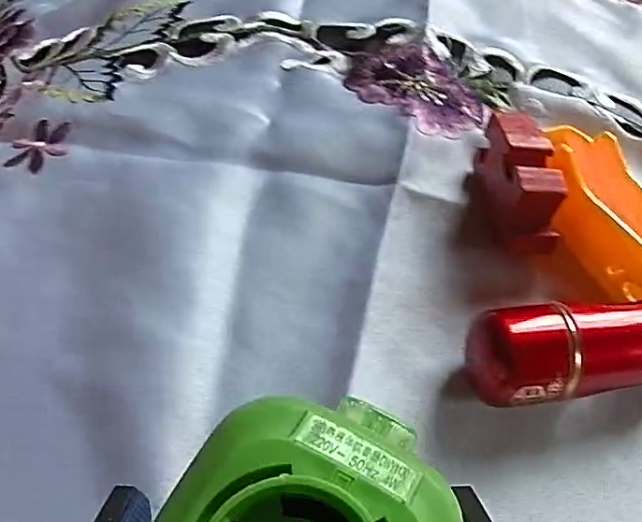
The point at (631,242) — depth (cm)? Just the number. 15.3
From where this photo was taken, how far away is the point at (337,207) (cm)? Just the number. 18.3
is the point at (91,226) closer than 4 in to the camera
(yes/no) No
